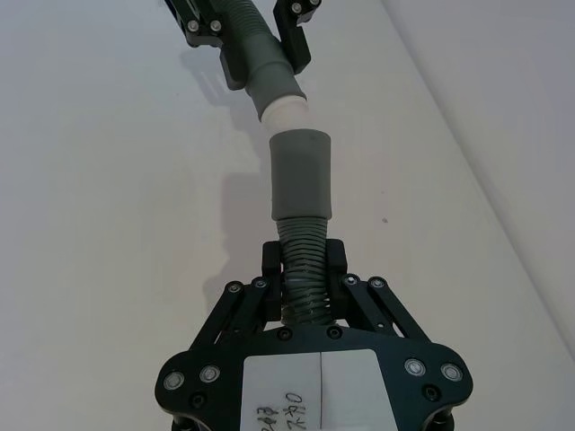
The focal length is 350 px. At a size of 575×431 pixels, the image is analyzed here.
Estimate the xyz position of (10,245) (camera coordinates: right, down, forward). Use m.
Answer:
(-0.174, 0.019, 0.217)

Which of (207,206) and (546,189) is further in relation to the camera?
(546,189)

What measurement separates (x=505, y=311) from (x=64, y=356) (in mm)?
366

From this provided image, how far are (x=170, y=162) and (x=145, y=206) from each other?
4.1cm

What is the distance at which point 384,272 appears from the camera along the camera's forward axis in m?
0.307

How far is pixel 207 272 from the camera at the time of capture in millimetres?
248

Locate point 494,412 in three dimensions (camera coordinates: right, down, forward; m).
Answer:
(0.167, 0.161, 0.285)

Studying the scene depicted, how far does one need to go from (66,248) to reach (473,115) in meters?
0.447

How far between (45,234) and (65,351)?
75mm

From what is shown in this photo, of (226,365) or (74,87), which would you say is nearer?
(226,365)

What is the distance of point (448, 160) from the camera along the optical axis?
1.281 feet

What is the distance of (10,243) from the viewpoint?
218 millimetres

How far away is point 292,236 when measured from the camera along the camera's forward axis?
16.1cm

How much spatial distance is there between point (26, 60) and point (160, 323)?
223 mm

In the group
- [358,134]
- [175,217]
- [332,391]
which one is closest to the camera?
[332,391]

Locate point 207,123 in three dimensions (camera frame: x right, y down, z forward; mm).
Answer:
(-67, -76, 292)

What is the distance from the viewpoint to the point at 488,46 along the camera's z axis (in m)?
0.401

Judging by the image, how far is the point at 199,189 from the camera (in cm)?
27.0

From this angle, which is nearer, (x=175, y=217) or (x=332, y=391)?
(x=332, y=391)

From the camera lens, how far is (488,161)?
430 millimetres

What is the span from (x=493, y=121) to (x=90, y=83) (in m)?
0.424

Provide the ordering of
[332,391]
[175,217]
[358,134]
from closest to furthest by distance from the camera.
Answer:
[332,391] < [175,217] < [358,134]

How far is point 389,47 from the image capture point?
0.422m
